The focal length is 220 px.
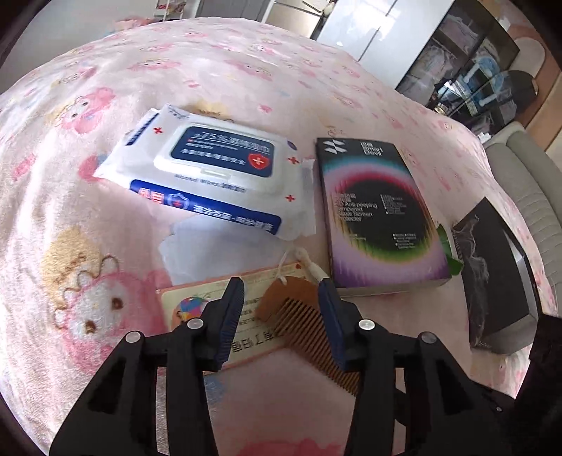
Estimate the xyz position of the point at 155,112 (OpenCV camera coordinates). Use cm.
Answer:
(-11.0, -10.2, 14.7)

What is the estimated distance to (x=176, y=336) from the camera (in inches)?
2.59

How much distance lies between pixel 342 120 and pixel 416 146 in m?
0.289

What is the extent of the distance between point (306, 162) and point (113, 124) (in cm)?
18.2

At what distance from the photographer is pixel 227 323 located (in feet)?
0.267

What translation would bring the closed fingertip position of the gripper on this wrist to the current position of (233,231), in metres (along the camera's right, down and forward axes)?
(-0.030, -0.033, 0.009)

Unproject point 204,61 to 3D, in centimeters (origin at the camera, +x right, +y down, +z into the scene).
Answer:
(-12.5, -27.5, 26.1)

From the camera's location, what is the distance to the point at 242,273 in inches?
5.05

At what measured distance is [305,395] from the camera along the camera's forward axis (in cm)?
9.3

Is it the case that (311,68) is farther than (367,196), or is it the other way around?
(311,68)

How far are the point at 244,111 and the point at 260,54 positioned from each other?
15.11 inches

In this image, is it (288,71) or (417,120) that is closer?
(288,71)

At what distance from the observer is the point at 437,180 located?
0.405 meters

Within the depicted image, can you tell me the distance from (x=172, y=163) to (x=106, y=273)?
8.2 centimetres

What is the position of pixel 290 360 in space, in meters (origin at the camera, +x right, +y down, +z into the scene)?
(0.006, 0.074, 0.104)

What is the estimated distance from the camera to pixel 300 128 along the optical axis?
241mm

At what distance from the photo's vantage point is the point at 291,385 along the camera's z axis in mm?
95

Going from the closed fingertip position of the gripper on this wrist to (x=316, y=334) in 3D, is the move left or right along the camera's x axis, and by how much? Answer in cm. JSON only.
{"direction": "right", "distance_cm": 2.2}

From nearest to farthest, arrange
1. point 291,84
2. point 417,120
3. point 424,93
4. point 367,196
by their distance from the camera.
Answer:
point 367,196, point 291,84, point 417,120, point 424,93

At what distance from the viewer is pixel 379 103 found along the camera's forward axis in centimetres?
52.6

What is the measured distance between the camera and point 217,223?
0.138m

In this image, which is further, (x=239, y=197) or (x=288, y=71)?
(x=288, y=71)

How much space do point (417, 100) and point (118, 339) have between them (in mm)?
2204

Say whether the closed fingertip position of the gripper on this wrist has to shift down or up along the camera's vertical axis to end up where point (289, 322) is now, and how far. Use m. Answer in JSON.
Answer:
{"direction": "down", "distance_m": 0.021}

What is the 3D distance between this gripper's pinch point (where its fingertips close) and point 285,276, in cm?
0.8

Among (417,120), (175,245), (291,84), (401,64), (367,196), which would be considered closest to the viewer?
(175,245)
